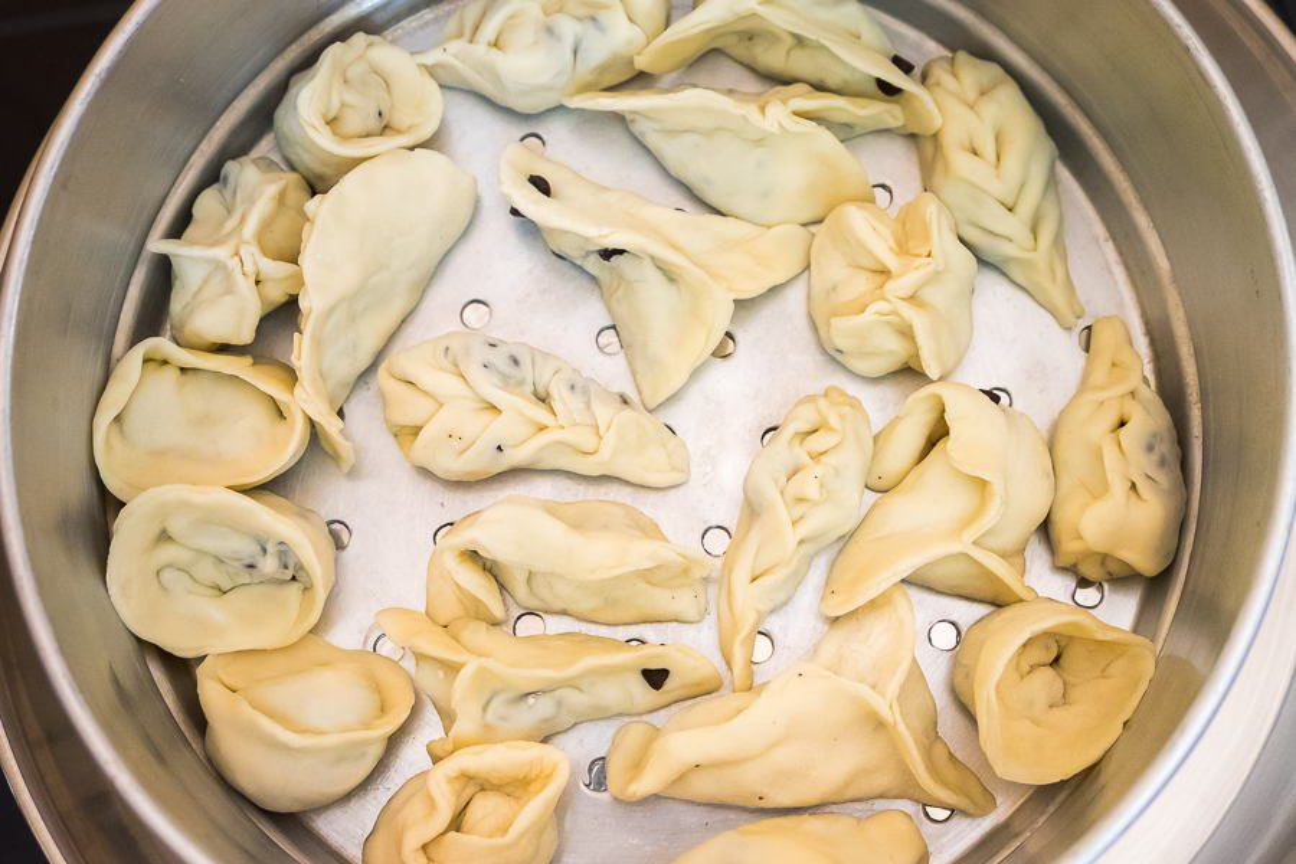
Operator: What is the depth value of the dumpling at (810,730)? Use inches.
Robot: About 13.2 in.
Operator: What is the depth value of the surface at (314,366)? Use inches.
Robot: About 13.9 in.
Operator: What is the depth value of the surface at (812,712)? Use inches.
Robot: About 13.2 in.
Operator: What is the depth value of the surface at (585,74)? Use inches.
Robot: About 15.0 in.
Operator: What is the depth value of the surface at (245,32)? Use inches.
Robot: About 14.6 in.
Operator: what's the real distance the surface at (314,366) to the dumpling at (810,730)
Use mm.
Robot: About 147 mm.
